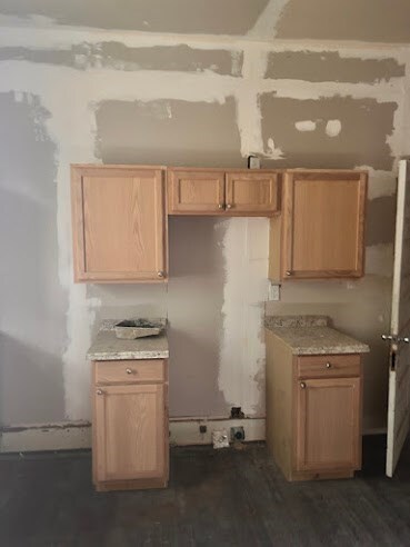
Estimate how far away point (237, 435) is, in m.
3.188
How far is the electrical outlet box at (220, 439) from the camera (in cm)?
317.0
